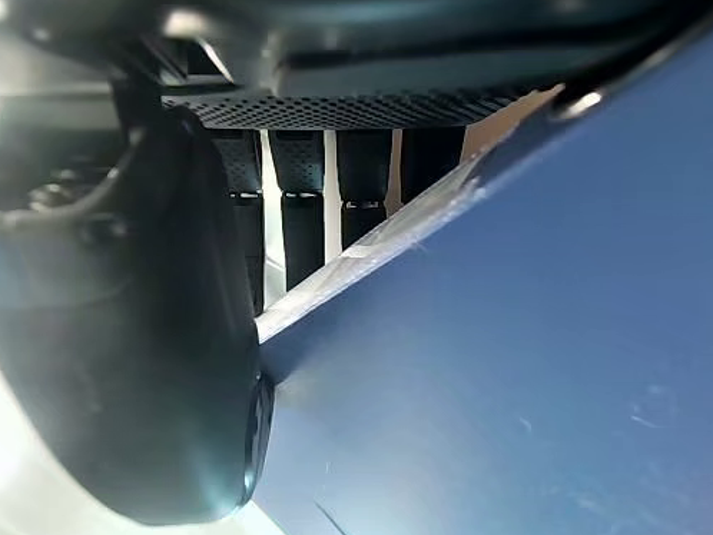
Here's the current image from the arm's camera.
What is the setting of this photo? Unclear; the view is too close up
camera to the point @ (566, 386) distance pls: 0.076 meters
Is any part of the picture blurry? Yes, some parts are blurry.
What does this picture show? A close-up view past dark gripper parts, with a large smooth blue surface filling the right side and a row of dark, finger-like strips behind its pale edge.
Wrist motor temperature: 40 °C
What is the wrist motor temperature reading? The wrist motor temperature is 40 °C.
